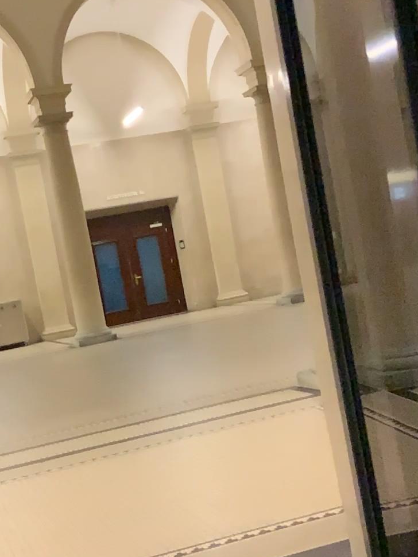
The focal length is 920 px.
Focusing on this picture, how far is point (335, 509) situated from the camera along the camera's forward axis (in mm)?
4161

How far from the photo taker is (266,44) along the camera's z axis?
2744 millimetres

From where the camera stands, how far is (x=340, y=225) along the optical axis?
2.80 m

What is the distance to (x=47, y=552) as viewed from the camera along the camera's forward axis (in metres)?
4.22

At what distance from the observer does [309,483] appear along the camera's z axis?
462cm

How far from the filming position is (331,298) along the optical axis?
2791 mm
